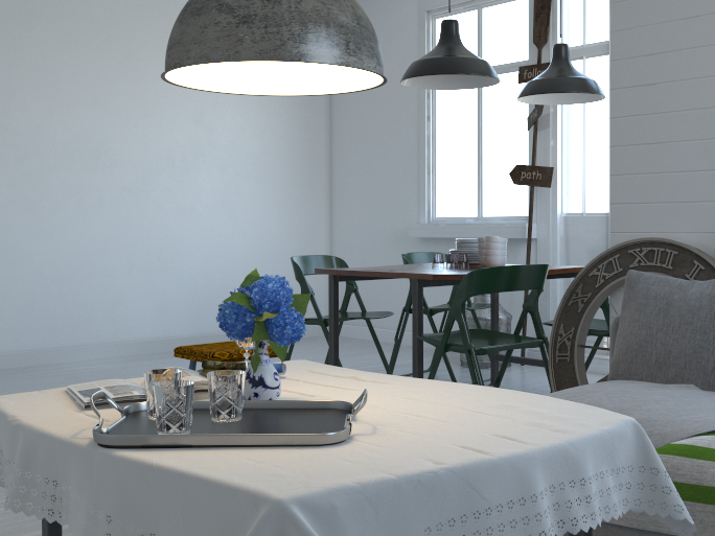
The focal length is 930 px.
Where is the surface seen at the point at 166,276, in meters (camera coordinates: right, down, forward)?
(-1.83, 0.08, 9.00)

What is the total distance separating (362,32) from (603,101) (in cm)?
567

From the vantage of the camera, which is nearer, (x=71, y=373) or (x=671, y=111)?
(x=671, y=111)

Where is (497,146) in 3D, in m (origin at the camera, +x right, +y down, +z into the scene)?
(1.29, -1.12, 8.47)

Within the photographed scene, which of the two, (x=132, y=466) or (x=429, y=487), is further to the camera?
(x=132, y=466)

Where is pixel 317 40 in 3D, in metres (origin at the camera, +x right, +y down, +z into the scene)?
(-0.10, -0.55, 2.23)

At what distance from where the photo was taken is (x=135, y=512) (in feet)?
6.43

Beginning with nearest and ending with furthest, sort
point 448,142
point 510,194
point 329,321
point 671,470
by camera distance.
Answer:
point 671,470, point 329,321, point 510,194, point 448,142

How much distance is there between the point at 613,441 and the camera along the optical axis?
2.24 metres

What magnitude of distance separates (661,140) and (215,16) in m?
2.93

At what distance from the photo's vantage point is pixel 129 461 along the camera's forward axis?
198 cm

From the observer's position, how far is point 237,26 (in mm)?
2219

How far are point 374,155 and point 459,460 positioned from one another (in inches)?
311

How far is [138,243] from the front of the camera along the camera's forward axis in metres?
8.79

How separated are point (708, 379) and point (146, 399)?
2310 millimetres

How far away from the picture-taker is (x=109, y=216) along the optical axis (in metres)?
8.59

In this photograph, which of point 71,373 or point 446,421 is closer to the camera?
point 446,421

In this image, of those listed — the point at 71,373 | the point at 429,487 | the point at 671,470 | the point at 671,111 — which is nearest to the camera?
the point at 429,487

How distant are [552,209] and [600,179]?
1.70ft

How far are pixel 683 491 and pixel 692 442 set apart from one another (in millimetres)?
178

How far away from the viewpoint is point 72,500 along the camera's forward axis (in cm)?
216

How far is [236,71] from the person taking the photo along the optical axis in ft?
9.00

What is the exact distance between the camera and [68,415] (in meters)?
2.43
